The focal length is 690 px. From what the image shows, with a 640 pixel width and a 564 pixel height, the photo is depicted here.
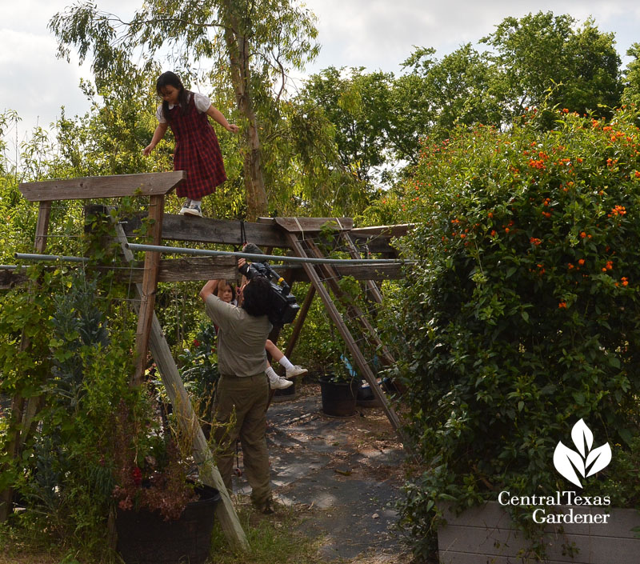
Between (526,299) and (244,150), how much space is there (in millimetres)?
10471

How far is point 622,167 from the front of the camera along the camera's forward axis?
4.35m

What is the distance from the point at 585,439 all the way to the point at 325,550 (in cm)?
217

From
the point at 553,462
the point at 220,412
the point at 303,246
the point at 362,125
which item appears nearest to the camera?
the point at 553,462

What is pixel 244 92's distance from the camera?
45.5ft

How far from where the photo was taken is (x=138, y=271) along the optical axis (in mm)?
5020

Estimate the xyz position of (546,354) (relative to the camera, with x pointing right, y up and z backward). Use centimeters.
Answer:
(138, -44, -421)

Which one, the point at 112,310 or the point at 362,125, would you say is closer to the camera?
the point at 112,310

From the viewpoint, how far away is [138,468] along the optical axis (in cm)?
461

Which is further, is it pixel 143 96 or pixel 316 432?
pixel 143 96

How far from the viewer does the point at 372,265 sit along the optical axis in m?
7.09

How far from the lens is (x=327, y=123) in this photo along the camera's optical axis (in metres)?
14.6

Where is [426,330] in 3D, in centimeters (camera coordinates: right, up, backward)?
(72, -32, -469)

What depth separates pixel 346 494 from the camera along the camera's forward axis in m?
6.55

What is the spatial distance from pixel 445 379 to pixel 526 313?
0.78 meters

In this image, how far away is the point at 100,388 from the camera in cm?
454

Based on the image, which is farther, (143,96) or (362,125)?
(362,125)

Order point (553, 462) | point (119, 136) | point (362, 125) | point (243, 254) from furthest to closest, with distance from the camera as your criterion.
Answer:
point (362, 125) > point (119, 136) > point (243, 254) > point (553, 462)

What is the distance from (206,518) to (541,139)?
10.9 ft

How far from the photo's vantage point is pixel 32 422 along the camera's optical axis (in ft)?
17.2

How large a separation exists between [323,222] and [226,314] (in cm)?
205

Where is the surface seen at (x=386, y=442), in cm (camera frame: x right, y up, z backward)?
(80, -194, -838)

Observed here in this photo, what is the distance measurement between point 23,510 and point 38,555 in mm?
990
